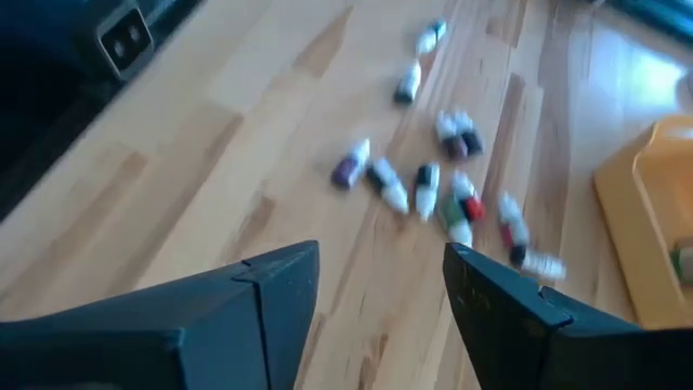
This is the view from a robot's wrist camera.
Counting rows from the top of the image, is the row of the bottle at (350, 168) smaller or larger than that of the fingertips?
smaller
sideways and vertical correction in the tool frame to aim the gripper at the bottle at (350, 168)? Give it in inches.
left by 0.5 in and down by 0.9 in
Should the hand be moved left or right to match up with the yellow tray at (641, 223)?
right
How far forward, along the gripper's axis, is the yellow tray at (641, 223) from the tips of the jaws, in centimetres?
17.6 cm
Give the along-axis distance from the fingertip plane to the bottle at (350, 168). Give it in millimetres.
178 mm
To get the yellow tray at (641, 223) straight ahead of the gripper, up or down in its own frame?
down
